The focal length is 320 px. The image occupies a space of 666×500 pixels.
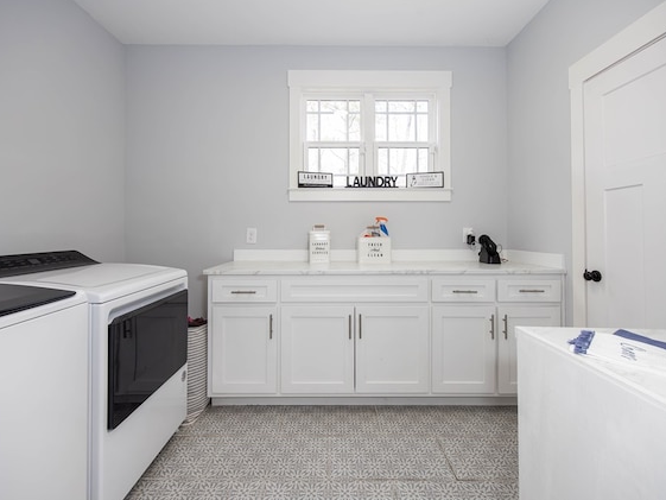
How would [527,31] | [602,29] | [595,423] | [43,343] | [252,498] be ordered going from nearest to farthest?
[595,423]
[43,343]
[252,498]
[602,29]
[527,31]

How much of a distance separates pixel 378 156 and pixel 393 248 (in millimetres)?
782

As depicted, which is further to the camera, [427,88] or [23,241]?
[427,88]

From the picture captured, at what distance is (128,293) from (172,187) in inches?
59.4

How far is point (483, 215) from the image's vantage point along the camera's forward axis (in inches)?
103

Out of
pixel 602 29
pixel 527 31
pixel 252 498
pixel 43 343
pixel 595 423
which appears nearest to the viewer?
pixel 595 423

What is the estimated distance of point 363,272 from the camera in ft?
6.66

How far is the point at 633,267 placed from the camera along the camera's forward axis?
1.56 metres

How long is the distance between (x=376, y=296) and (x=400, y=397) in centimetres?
70

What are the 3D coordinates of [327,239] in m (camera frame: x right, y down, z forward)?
(-0.05, -0.08, 2.37)

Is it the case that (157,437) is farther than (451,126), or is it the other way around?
(451,126)

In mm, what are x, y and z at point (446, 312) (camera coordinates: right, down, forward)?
(725, 400, 2075)

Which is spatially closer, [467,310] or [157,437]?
[157,437]

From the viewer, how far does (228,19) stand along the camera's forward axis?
2256 mm

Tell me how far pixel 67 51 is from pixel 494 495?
3.34 metres

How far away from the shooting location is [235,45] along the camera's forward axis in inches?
101

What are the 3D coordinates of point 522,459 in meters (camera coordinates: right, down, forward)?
(0.62, 0.68, 1.07)

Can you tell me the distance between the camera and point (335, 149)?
269cm

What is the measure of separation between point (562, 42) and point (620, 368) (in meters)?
2.11

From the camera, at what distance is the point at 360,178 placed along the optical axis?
264 centimetres

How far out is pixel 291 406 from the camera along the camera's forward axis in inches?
85.4

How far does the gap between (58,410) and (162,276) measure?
680 mm

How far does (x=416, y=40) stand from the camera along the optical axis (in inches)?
98.7
